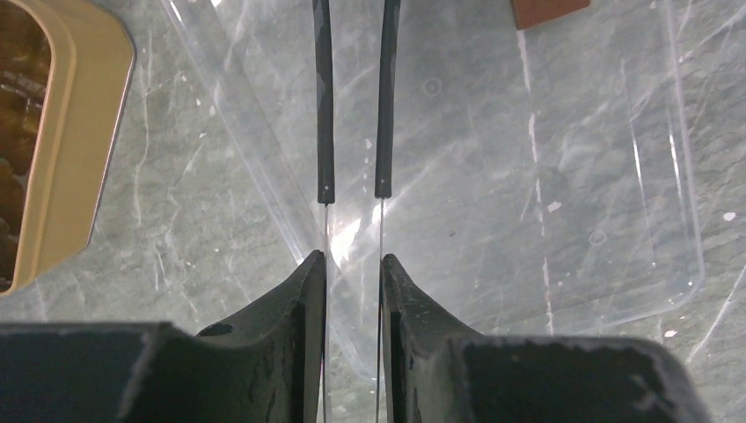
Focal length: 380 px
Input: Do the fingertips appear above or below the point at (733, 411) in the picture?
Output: above
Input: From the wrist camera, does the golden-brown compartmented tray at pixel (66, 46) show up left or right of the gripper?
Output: left
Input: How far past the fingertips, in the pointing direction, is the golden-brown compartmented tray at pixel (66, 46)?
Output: roughly 0.096 m
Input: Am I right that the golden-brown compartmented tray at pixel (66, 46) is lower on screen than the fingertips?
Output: no
